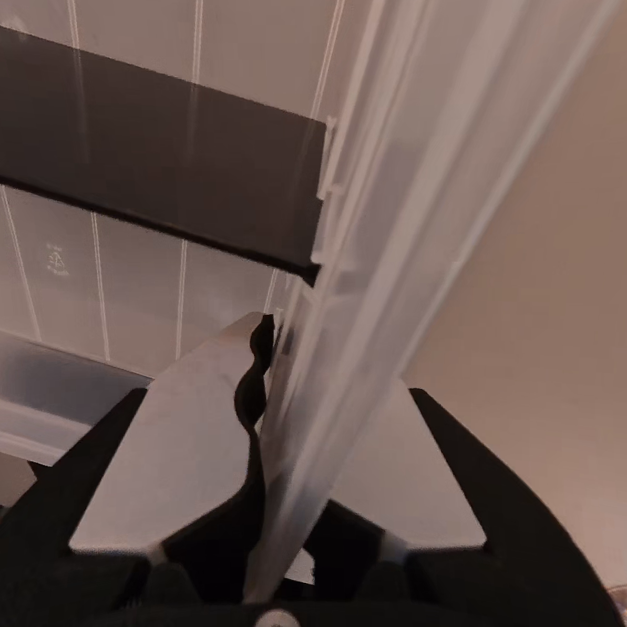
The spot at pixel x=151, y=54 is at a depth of 14.6 centimetres.
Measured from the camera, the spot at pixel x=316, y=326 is 7.4 centimetres away.
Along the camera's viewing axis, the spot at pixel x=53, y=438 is 18.3 centimetres out.
